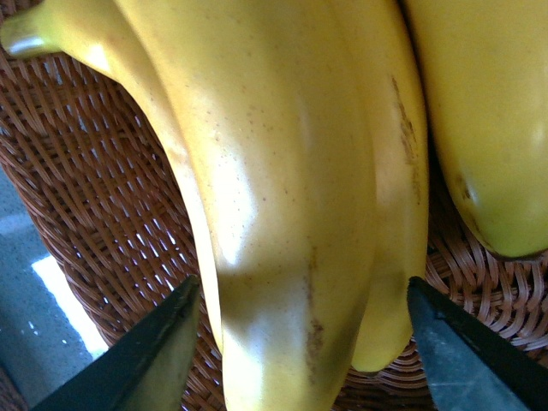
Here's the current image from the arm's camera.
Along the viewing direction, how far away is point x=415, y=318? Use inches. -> 3.8in
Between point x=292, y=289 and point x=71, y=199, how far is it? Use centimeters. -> 14.1cm
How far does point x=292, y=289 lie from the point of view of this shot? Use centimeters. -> 7.9cm
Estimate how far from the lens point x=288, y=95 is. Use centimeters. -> 6.9cm
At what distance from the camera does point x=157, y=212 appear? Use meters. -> 0.186m
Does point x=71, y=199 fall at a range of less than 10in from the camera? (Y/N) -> Y
